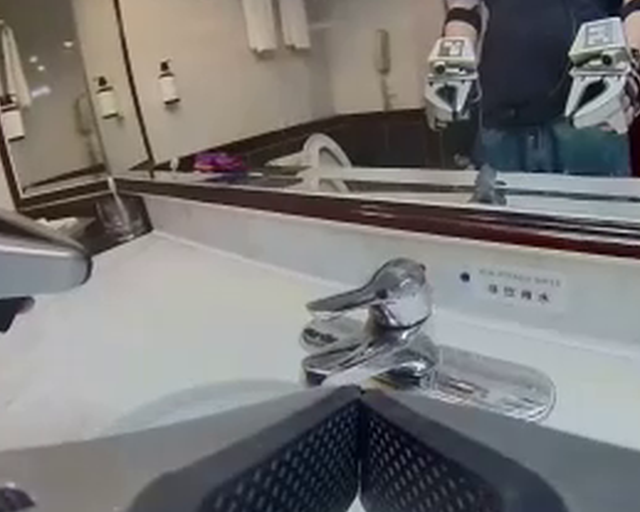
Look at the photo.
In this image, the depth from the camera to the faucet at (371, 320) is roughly 33 centimeters.
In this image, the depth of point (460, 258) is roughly 37 centimeters.
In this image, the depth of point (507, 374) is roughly 31 centimeters.
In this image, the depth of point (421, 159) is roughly 195 centimeters.
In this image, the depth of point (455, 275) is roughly 39 centimeters.
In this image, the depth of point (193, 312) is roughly 54 centimeters.
